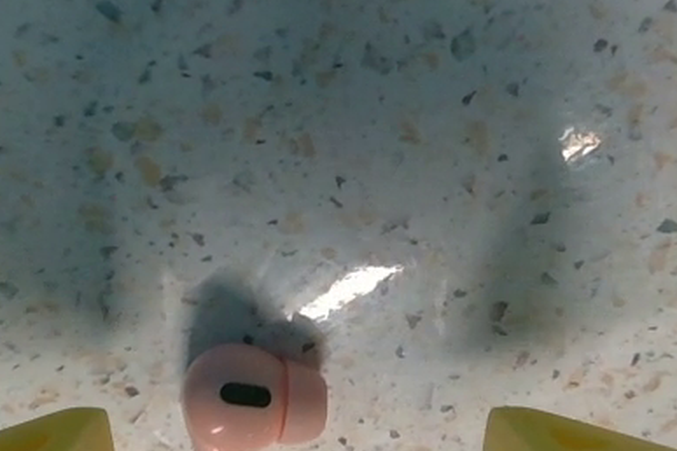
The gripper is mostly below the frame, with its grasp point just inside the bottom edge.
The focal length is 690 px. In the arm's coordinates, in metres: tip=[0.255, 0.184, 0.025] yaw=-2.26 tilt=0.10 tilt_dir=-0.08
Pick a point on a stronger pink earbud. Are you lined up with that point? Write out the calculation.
Stronger pink earbud: pixel (252, 399)
Where the gripper would land: (299, 421)
Gap right in the image ≈ -0.006 m
Gap up in the image ≈ 0.006 m
Image right, in the arm's axes = (cos(yaw), sin(yaw)) = (cos(-2.26), sin(-2.26)) = (-0.636, -0.772)
Image up, in the arm's axes = (-sin(yaw), cos(yaw)) = (0.772, -0.636)
Move = gap right × image right + gap up × image up = -0.006 × (-0.636, -0.772) + 0.006 × (0.772, -0.636) = (0.008, 0.001) m
New position = tip + move = (0.255, 0.184) + (0.008, 0.001) = (0.263, 0.185) m
Length of the move = √(0.008² + 0.001²) = 0.008 m
Lined up (within 0.02 m)? 0.008 < 0.02, so yes
